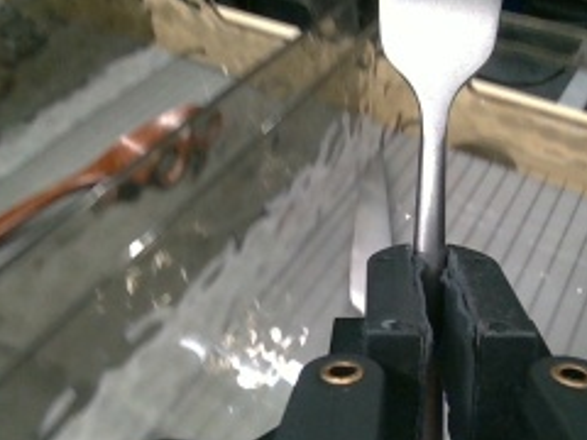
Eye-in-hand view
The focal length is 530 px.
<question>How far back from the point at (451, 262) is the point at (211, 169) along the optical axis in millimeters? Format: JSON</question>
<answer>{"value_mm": 143}</answer>
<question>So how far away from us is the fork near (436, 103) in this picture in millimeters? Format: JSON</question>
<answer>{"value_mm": 102}</answer>
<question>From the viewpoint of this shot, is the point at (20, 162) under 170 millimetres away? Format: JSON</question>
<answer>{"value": false}</answer>
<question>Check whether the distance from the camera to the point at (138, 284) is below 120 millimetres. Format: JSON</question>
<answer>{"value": false}</answer>
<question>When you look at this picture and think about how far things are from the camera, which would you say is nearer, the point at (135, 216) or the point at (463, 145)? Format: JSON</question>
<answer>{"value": "point at (135, 216)"}</answer>
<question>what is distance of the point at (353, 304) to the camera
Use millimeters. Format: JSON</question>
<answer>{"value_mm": 235}</answer>
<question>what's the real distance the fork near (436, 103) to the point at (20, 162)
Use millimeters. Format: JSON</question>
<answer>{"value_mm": 298}</answer>
